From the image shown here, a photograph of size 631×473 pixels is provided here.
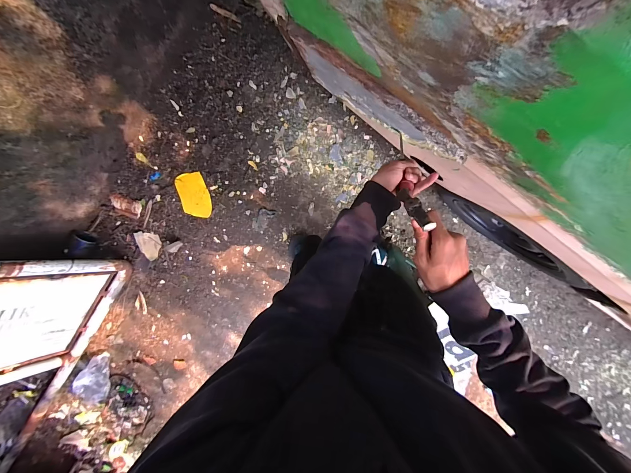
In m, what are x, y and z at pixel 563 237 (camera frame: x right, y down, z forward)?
(0.449, 0.002, 0.503)

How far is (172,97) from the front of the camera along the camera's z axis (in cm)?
126.5

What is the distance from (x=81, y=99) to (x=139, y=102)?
22.0 cm

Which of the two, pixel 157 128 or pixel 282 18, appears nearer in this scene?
pixel 282 18

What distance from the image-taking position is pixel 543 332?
124.0 centimetres

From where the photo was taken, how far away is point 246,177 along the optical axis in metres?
1.278

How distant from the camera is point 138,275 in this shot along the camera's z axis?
1378mm

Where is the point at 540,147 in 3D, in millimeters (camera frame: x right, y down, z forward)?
(240, -95, 296)

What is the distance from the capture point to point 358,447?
0.231m

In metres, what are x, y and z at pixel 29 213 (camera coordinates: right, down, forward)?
(-1.121, -0.090, 1.086)

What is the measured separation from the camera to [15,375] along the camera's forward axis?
3.989ft

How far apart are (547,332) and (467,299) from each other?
48.59 inches

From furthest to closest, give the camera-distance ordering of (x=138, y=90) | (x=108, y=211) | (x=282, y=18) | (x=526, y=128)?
(x=108, y=211)
(x=138, y=90)
(x=282, y=18)
(x=526, y=128)

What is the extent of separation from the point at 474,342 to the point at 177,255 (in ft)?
4.357

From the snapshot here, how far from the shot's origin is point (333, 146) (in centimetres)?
122.4

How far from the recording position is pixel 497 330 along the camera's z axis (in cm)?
36.6

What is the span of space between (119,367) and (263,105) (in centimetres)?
151.8

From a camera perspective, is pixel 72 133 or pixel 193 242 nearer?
pixel 72 133

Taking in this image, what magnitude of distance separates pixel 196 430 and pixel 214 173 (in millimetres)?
1226

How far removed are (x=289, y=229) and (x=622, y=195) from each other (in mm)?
1100

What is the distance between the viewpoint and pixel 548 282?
122.7 cm

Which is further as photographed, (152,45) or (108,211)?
(108,211)

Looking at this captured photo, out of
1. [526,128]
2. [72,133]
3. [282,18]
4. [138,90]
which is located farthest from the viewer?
[138,90]
